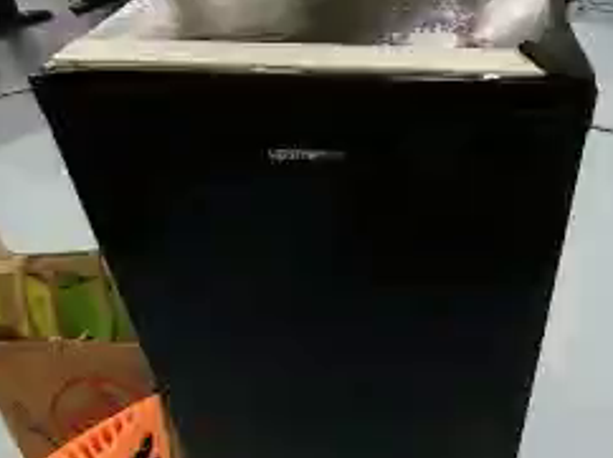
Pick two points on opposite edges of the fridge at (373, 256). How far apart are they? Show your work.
True span ≈ 44.0 cm
Edges: (105, 256), (561, 256)
Apparent span = 561 − 105 = 456 px
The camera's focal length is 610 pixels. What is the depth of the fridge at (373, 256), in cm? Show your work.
Distance = focal length × true span / apparent span = 610 × 44.0 / 456 = 58.9 cm
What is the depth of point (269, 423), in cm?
76.0
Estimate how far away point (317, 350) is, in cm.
65.8
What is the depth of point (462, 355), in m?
0.64
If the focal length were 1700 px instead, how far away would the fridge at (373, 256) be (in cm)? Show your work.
Distance = focal length × true span / apparent span = 1700 × 44.0 / 456 = 164.0 cm
